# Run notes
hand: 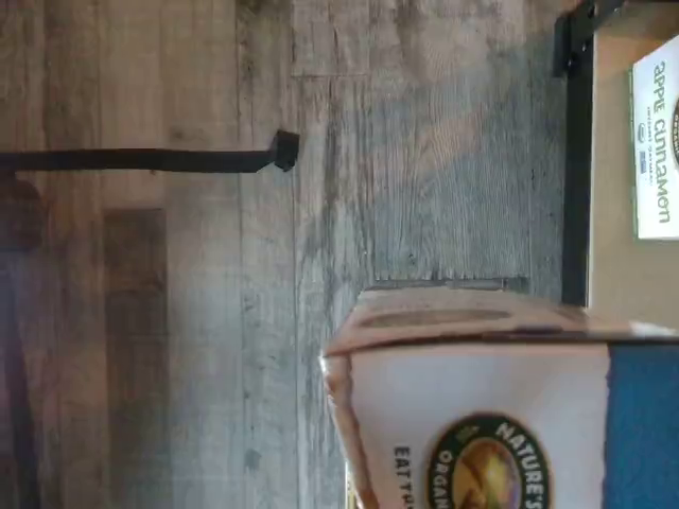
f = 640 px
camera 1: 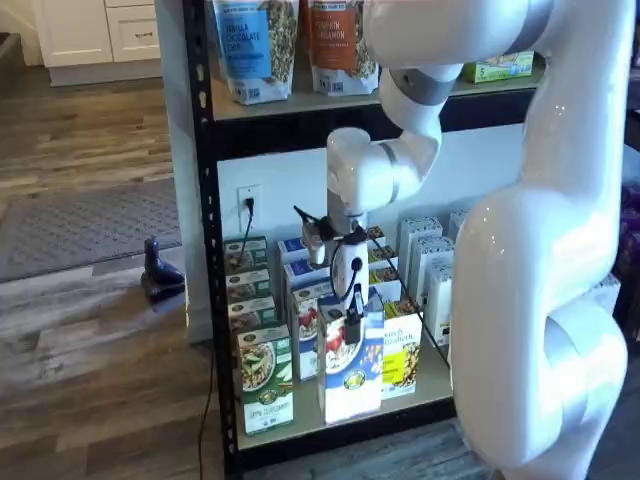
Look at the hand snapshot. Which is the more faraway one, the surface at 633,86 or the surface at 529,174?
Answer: The surface at 529,174
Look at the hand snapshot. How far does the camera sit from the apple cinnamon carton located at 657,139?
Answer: 16.4 in
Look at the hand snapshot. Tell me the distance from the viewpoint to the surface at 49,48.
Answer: 22.4 in
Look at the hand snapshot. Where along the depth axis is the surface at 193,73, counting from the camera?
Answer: 22.1 in
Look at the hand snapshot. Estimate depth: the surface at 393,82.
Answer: 21.7 in
